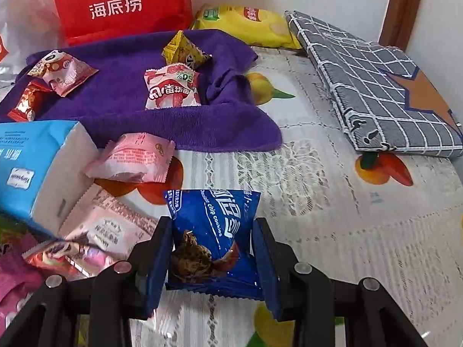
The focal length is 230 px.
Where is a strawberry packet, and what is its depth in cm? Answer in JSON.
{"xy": [172, 88], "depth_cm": 22.6}
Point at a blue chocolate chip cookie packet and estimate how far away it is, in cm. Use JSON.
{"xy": [214, 236], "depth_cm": 10.4}
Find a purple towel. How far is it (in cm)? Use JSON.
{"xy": [117, 88], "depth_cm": 27.6}
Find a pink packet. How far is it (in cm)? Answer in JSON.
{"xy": [132, 159], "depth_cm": 17.9}
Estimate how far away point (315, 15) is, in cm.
39.7
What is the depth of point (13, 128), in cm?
15.4
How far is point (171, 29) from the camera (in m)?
0.320
